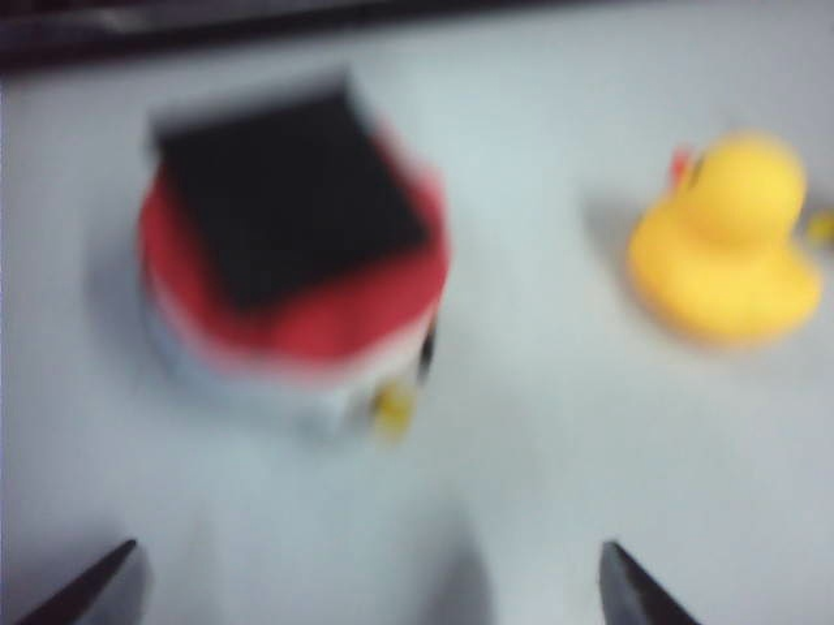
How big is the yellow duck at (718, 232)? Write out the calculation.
Physical span ≈ 5.0 cm
Opposite edges: (706, 150), (735, 342)
Apparent span = sqrt((735 - 706)^2 + (342 - 150)^2) = 194 px
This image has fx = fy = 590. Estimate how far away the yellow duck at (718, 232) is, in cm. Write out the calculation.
Depth = focal length * physical span / apparent span = 590 * 5.0 / 194 = 15.2 cm
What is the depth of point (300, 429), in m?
0.13
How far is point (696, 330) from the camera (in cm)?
15.9
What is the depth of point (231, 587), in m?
0.11
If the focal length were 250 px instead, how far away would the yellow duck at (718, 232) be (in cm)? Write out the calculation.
Depth = focal length * physical span / apparent span = 250 * 5.0 / 194 = 6.4 cm
